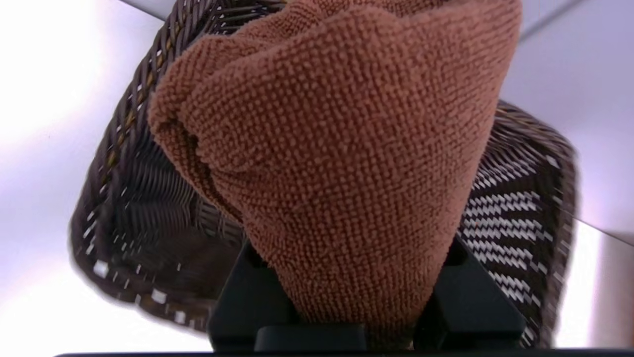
The distance from the surface at <542, 241> to the surface at <96, 235> is 28.6cm.
The direct distance between the surface at <124, 182> and the surface at <129, 188> works out to 0.7cm.
Of the pair the surface at <96, 235> and the surface at <97, 139>, the one farther out is the surface at <97, 139>.
The vector from the surface at <95, 233> to the surface at <97, 139> has a length of 13.6cm.
